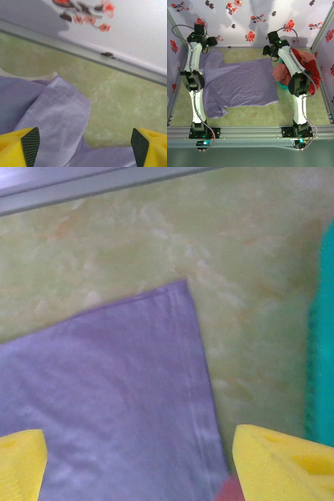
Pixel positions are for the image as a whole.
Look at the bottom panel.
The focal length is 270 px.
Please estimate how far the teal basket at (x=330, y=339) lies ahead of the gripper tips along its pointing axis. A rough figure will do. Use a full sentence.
Along the gripper's pointing direction, the teal basket at (x=330, y=339) lies ahead of the fingertips by 0.07 meters.
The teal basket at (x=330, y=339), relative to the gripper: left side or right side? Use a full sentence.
Relative to the end effector, the teal basket at (x=330, y=339) falls on the right.
